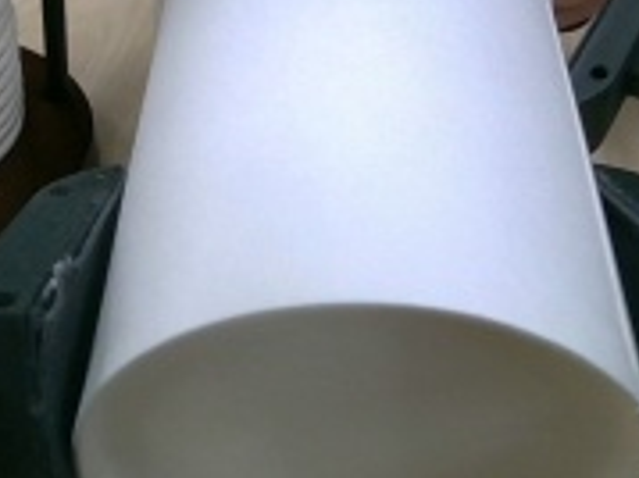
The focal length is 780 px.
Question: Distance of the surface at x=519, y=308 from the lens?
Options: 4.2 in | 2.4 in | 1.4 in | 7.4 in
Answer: 2.4 in

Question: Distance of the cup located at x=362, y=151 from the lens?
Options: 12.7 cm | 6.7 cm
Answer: 6.7 cm

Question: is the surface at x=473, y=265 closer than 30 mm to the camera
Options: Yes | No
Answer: No

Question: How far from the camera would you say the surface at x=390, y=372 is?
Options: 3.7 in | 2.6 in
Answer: 2.6 in

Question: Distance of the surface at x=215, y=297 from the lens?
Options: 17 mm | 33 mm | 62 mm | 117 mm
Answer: 62 mm

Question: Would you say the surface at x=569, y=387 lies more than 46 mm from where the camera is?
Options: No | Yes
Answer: Yes

